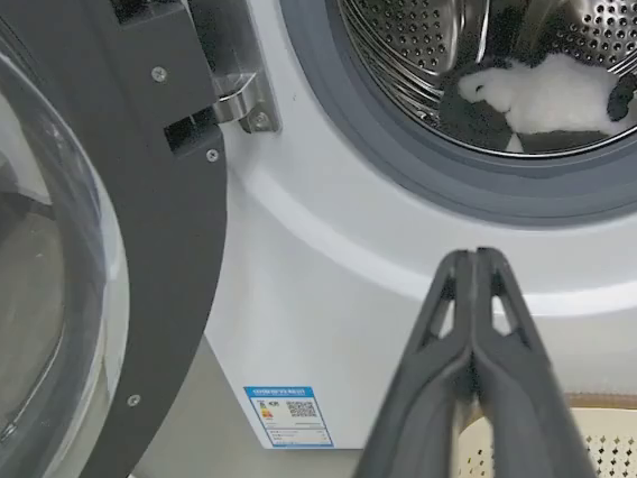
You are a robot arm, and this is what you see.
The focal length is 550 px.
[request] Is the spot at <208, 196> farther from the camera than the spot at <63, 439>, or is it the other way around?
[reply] the spot at <208, 196>
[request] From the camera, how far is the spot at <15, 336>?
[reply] around 33 cm
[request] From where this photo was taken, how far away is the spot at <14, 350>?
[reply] around 33 cm
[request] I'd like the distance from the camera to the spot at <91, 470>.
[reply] around 36 cm
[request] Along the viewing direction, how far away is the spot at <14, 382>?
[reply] around 33 cm
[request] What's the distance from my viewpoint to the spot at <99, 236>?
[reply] around 30 cm
